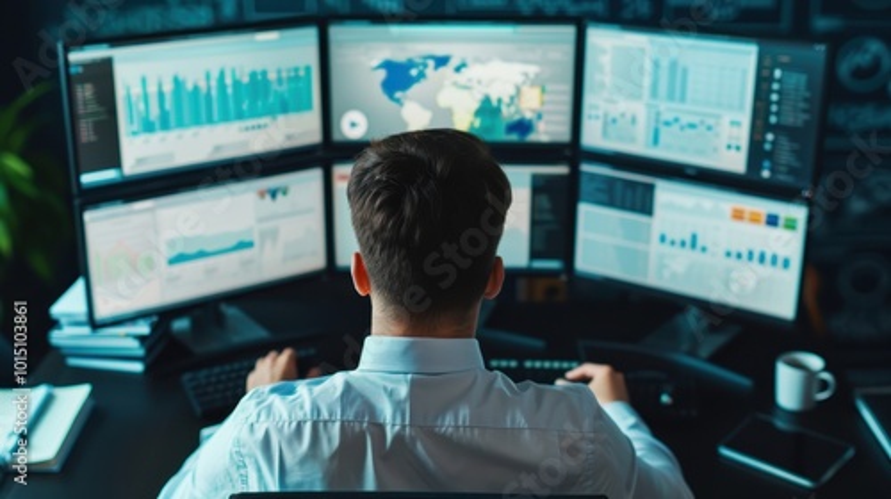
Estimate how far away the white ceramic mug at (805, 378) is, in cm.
222.5
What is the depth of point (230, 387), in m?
2.260
